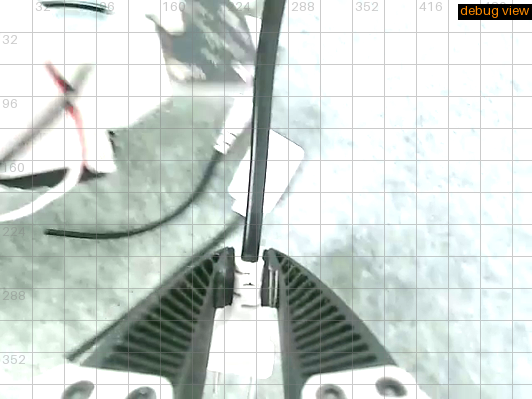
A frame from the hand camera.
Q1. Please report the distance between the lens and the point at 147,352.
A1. 8.2 cm

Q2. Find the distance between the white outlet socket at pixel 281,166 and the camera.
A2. 27.5 cm

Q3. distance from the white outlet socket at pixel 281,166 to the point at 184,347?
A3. 20.0 cm

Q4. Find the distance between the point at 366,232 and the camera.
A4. 27.7 cm

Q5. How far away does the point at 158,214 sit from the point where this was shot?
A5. 25.3 cm

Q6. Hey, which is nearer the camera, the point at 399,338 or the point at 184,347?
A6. The point at 184,347

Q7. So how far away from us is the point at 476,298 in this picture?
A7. 28.3 cm

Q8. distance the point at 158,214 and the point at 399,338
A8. 18.7 cm

